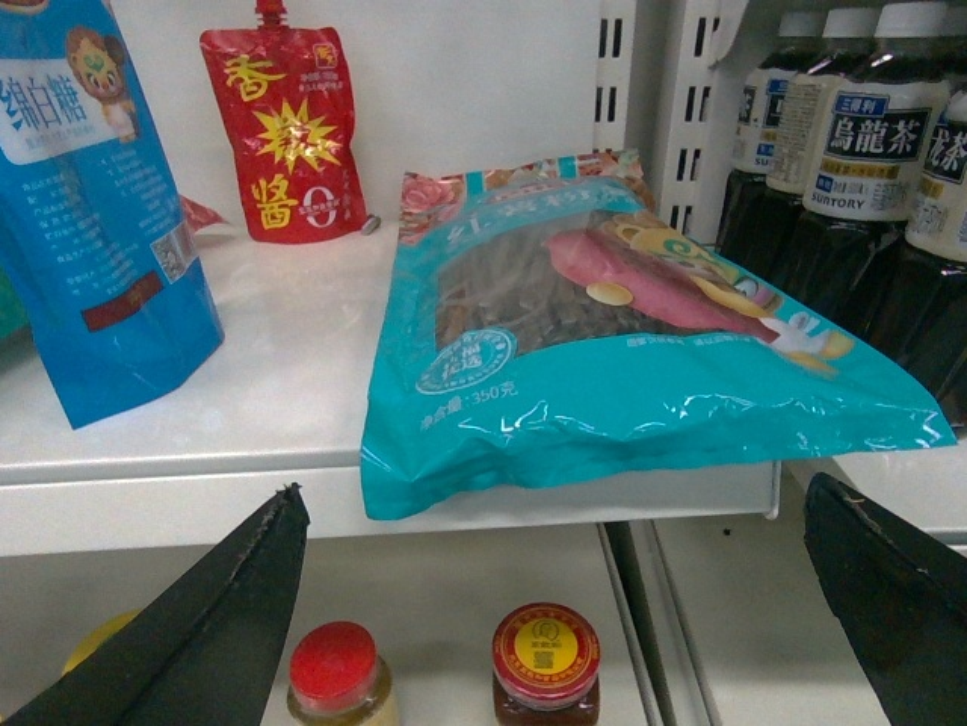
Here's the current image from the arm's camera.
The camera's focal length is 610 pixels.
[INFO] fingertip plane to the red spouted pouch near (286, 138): 403 mm
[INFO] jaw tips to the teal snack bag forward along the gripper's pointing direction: 112 mm
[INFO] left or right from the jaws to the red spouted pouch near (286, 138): left
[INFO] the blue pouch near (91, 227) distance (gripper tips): 235 mm
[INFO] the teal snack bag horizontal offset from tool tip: 42 mm right
